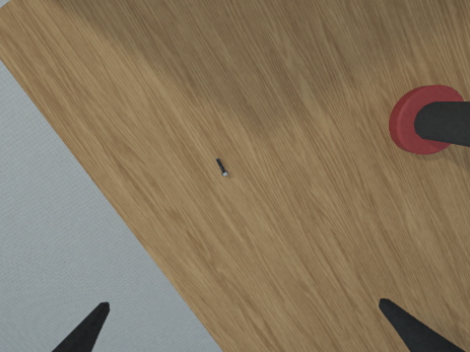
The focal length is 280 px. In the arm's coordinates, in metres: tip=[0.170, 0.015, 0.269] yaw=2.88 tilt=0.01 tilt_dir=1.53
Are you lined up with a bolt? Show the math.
Bolt: at (221, 167)
Spot straight below the gripper: (220, 155)
Offset right in the picture ≈ 0.001 m
Offset up in the picture ≈ -0.016 m
Picture right, in the arm's axes = (cos(yaw), sin(yaw)) = (cos(2.88), sin(2.88)) = (-0.966, 0.259)
Picture up, in the arm's axes = (-sin(yaw), cos(yaw)) = (-0.259, -0.966)
Move = offset right · picture right + offset up · picture up = 0.001 · (-0.966, 0.259) + (-0.016) · (-0.259, -0.966) = (0.003, 0.016) m
New position = tip + move = (0.170, 0.015) + (0.003, 0.016) = (0.173, 0.031) m
Length of the move = √(0.003² + 0.016²) = 0.016 m
Lined up (within 0.02 m)? 0.016 < 0.02, so yes
